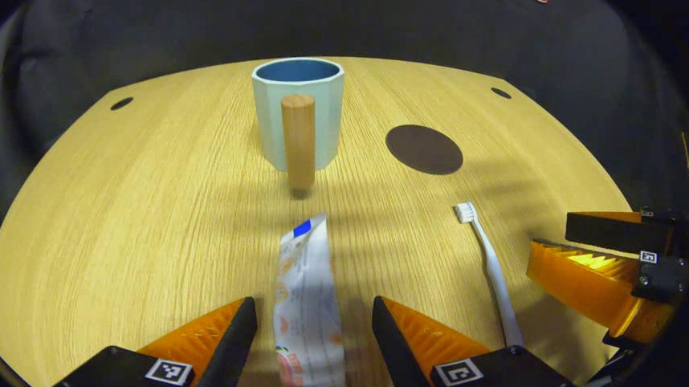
Which object, the wooden desktop near 139,215 or the cup near 297,111, has more distance to the camera? Use a full sentence.
As for the wooden desktop near 139,215 and the cup near 297,111, the farther away is the wooden desktop.
Camera-to-point at 173,115 range? A rough figure will do. Use a full sentence.
The distance between the lens and the point at 173,115 is 315 mm.
Depth to the toothpaste near 307,327, please. A rough figure will do. Use a full sentence.
Relative to the camera, the toothpaste near 307,327 sits at a depth of 142 mm.
How far apart, point to point, are the cup near 297,111 and the toothpaste near 307,327? A rough figure will do. Use a full sentence.
A straight line from the cup near 297,111 to the toothpaste near 307,327 would be 159 mm long.
what is distance of the point at 467,327 to the camera
A rough figure will do. Use a full sentence.
The depth of the point at 467,327 is 155 mm.
How far does the point at 526,132 lie from the point of view of this shot? A rough figure will do. Use a full sentence.
Seen from the camera, the point at 526,132 lies at a depth of 367 mm.
Taking the point at 483,281 as the closer one, how much farther is the point at 383,185? A rough figure will do. Use a full sentence.
With the point at 483,281 set to zero depth, the point at 383,185 sits at 62 mm.
Do you think the point at 409,185 or the point at 138,288 is closer to the camera? Use a full sentence.
Of the point at 409,185 and the point at 138,288, nearest the camera position is the point at 138,288.
